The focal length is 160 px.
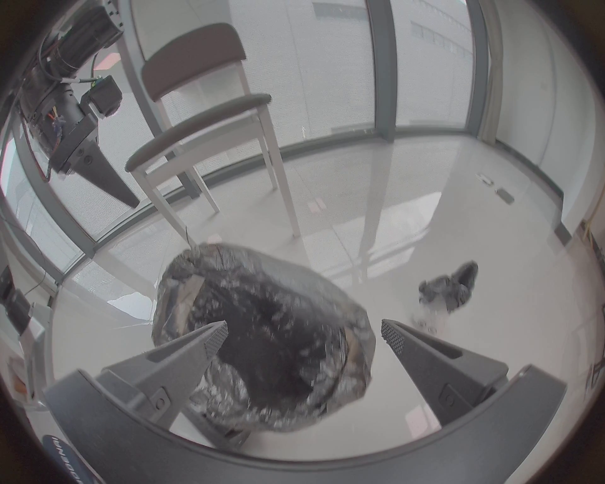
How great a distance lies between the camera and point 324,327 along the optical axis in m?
0.17

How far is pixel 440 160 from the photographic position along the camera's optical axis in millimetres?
820

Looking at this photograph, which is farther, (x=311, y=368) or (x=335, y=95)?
(x=335, y=95)

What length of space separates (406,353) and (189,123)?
44.5 centimetres

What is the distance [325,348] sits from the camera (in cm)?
15.3

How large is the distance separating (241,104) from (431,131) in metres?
1.76

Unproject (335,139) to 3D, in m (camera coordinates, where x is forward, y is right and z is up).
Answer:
(1.047, 0.240, 0.735)

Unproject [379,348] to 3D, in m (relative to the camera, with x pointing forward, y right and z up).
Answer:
(0.329, 0.187, -0.257)

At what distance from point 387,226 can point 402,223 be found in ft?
0.22

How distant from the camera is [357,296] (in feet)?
1.40

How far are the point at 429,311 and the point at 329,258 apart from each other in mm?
317

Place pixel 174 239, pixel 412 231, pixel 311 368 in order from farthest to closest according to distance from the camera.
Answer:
pixel 174 239, pixel 412 231, pixel 311 368

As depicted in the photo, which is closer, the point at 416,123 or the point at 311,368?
the point at 311,368

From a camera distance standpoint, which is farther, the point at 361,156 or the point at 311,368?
the point at 361,156

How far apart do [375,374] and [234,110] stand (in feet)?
2.12

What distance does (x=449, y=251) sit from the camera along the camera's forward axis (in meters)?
0.44

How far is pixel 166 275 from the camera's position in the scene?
0.20 metres

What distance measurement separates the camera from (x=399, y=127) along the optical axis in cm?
108.1

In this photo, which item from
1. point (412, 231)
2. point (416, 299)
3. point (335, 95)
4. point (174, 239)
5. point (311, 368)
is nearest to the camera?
point (311, 368)

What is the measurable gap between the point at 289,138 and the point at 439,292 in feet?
3.92

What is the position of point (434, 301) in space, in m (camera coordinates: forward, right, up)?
(0.295, 0.300, -0.135)

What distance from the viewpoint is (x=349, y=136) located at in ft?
3.45

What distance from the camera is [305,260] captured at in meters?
0.53
